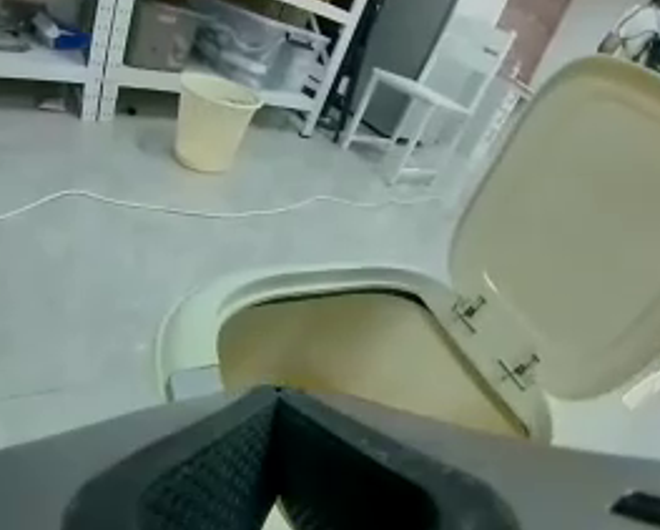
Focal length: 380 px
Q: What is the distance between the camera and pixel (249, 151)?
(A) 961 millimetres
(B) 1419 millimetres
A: B
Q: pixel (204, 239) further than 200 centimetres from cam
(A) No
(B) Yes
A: A
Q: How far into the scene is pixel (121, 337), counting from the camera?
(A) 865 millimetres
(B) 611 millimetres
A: B
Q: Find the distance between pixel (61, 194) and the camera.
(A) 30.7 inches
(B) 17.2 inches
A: A
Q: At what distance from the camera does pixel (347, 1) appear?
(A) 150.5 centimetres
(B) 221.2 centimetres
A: A
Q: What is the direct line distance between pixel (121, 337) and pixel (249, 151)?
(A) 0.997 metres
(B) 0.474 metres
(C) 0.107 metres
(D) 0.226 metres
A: A
